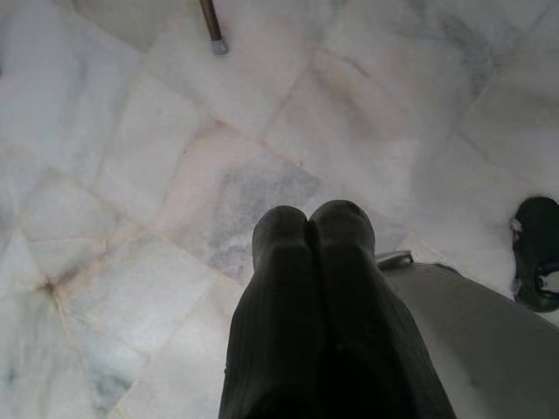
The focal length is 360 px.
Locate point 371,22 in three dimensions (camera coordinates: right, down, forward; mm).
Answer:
(153, -320, 613)

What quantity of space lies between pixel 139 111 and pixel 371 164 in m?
0.436

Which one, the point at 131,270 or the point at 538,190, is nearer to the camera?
the point at 538,190

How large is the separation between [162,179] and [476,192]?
21.81 inches

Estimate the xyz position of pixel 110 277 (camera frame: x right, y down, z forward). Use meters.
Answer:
(-0.336, 0.134, 0.695)

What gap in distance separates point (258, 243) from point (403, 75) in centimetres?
60.3

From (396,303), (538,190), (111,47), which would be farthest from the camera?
(111,47)

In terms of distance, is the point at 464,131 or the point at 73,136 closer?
the point at 464,131

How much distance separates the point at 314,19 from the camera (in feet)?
2.047

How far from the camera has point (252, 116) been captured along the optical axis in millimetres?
638

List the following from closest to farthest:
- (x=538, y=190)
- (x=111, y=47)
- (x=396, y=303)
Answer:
1. (x=396, y=303)
2. (x=538, y=190)
3. (x=111, y=47)

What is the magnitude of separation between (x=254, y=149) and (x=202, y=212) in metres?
0.151

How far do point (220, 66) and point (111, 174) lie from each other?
28.9 cm

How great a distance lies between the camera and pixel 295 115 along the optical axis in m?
0.629

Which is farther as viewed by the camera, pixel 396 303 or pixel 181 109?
pixel 181 109

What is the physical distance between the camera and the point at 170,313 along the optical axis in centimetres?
68.6

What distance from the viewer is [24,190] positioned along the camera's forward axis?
0.707 m

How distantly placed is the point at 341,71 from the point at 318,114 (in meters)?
0.084

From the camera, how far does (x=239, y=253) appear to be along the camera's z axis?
0.659 m

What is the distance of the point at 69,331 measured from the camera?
28.21 inches

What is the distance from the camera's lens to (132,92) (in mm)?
665

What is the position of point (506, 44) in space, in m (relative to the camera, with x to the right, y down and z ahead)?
(0.368, -0.271, 0.587)

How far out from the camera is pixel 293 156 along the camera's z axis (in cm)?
63.2
